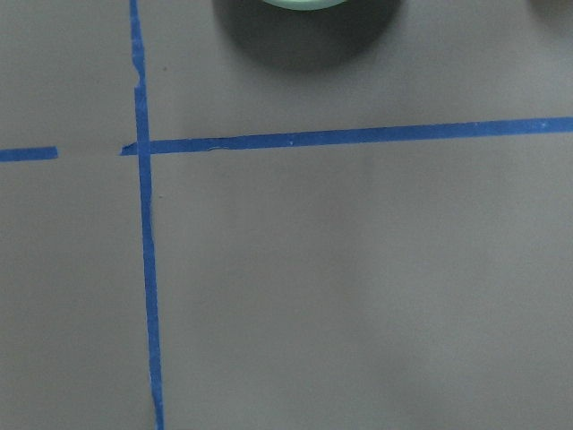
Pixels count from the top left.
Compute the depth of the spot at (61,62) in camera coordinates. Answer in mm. 318mm
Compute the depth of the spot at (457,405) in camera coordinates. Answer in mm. 298mm
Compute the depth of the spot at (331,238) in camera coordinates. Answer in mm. 300mm
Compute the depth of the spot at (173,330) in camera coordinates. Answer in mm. 322mm
